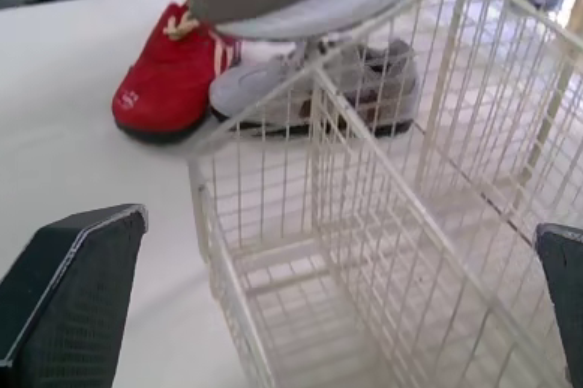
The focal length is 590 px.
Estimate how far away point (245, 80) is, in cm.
48.2
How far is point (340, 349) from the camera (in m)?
0.318
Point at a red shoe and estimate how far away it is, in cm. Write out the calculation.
Position in the image: (159, 105)
Edge pixels: (138, 58), (207, 100)
Size in pixels = sqrt((207 - 138)**2 + (100 - 58)**2) = 81 px
Actual size ~ 6.1 cm
Distance = focal length * actual size / size in pixels = 590 * 6.1 / 81 = 44.4 cm
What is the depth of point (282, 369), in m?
0.309
